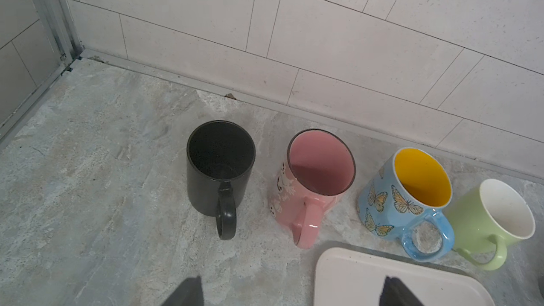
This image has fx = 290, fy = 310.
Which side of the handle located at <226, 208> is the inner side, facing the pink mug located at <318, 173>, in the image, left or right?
right
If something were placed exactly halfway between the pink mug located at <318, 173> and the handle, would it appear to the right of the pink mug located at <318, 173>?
no
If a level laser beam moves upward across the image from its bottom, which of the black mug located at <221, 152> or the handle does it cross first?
the handle
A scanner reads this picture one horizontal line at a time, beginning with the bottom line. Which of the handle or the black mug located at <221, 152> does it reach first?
the handle
